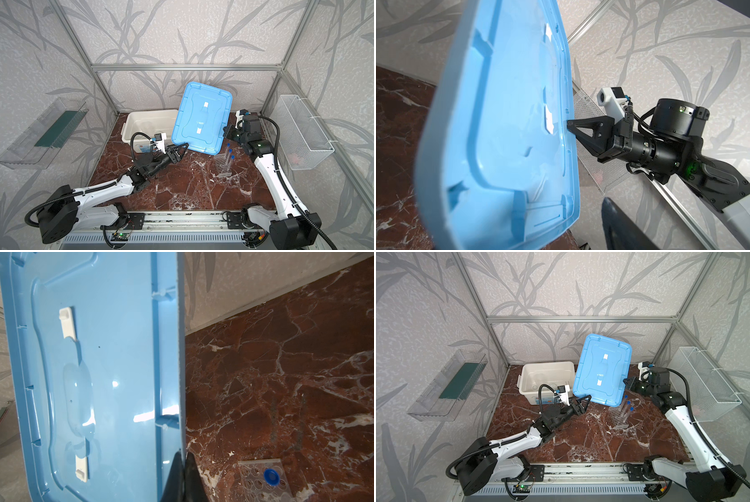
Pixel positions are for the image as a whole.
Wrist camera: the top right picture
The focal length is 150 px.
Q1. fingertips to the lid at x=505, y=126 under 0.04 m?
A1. no

